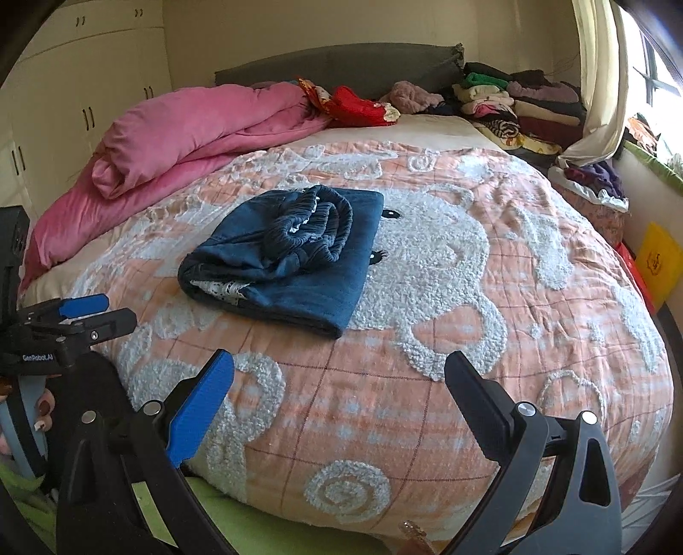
Q1. camera to the surface at (244,439) distance pls
A1. 166 millimetres

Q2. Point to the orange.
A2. orange not found

Q3. Give an estimate of the distance between the surface at (464,118) and the rolled pink duvet @ (192,132).
A3. 1623 millimetres

